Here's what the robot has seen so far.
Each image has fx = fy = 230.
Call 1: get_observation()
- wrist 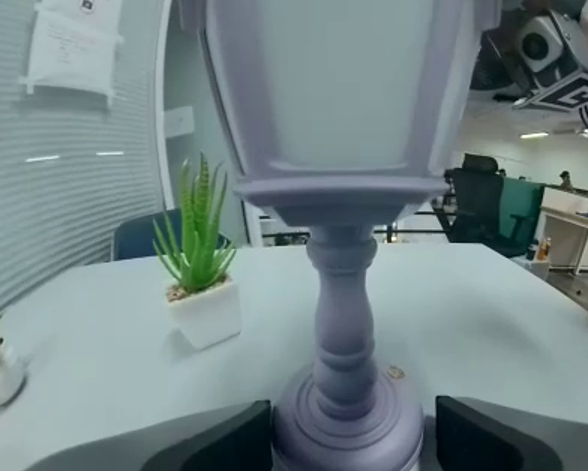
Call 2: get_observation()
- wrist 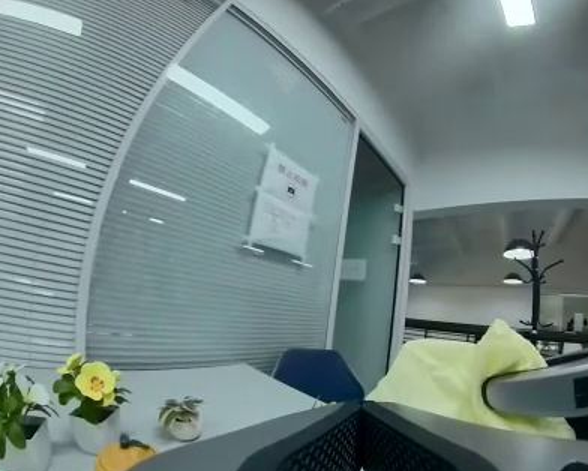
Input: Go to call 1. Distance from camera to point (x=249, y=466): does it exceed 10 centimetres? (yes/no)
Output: no
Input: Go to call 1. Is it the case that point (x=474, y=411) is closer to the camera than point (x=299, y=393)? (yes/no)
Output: yes
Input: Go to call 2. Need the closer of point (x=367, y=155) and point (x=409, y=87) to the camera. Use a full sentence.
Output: Between point (x=367, y=155) and point (x=409, y=87), the one more in the foreground is point (x=367, y=155).
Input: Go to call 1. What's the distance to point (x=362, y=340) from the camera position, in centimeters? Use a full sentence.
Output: From where the picture was taken, point (x=362, y=340) is about 6.4 centimetres away.
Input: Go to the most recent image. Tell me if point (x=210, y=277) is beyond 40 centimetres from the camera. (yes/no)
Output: yes
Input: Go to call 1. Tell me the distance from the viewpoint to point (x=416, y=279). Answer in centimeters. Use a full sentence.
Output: By my estimate, point (x=416, y=279) is 23.5 centimetres from the camera.
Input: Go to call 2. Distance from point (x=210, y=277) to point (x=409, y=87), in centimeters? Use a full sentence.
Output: Measured point to point, point (x=409, y=87) and point (x=210, y=277) are 277.8 centimetres apart.
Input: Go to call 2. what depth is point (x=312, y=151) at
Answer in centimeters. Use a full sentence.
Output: The depth at point (x=312, y=151) is 134.3 centimetres.
